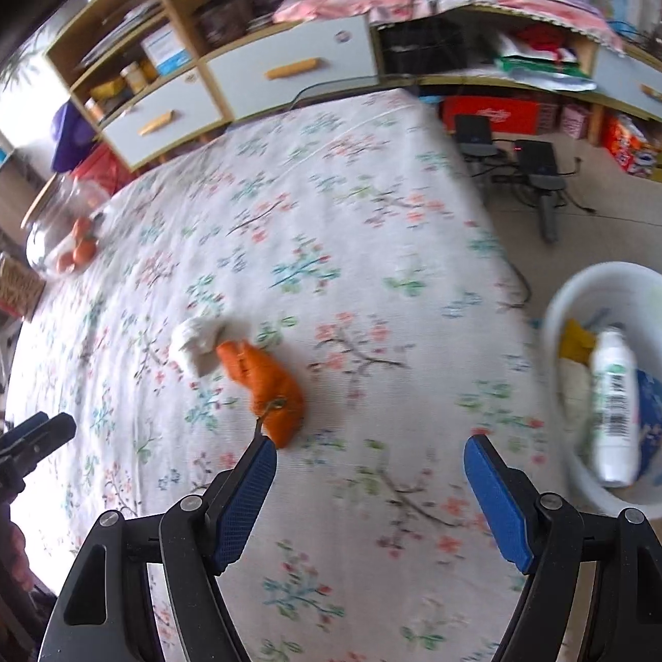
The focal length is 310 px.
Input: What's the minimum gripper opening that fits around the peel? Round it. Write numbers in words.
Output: Three centimetres.
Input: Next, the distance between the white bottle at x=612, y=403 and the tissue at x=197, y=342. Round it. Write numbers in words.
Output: Twenty-seven centimetres.
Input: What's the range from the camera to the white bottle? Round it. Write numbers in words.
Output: Sixteen centimetres.
